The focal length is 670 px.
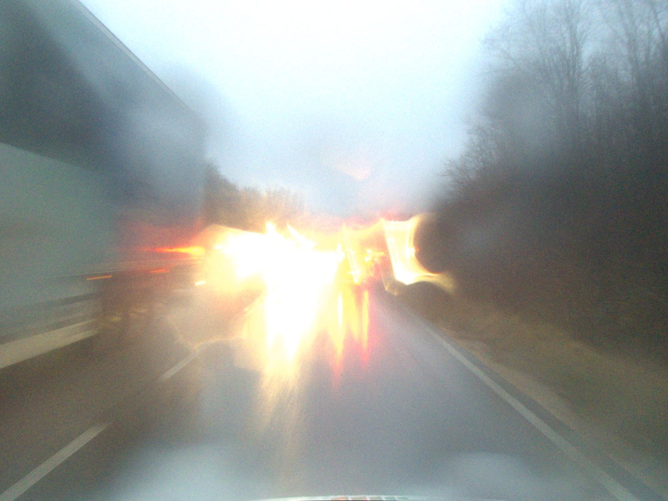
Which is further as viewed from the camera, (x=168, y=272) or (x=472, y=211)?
(x=472, y=211)

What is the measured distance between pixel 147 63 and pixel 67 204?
355 centimetres

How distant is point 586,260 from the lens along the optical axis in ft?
67.7

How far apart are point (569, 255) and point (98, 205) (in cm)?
1745

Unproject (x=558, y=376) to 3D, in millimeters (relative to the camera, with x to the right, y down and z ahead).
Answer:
(2813, 1503, 8398)

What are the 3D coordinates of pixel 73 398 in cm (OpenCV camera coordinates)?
(-263, 143, 688)

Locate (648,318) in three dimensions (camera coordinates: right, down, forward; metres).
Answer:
(7.59, 1.56, 16.10)

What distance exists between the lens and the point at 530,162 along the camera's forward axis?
102 ft

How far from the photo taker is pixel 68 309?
7368 millimetres

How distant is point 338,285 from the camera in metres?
28.7

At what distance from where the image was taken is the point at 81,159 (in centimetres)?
750

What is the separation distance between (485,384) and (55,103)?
5.51 m

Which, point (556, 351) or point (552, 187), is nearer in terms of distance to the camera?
point (556, 351)

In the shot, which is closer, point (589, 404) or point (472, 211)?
point (589, 404)

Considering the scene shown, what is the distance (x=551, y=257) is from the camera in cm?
2139

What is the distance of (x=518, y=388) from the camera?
7955 mm

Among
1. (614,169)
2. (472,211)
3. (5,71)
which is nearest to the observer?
(5,71)

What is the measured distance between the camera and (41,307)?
21.8ft

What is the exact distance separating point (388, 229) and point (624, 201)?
5648 cm

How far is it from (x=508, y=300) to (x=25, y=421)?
21400 mm

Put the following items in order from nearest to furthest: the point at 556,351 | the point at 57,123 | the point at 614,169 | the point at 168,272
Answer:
1. the point at 57,123
2. the point at 556,351
3. the point at 168,272
4. the point at 614,169

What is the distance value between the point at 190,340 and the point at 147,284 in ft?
3.60

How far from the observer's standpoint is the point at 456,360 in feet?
31.7
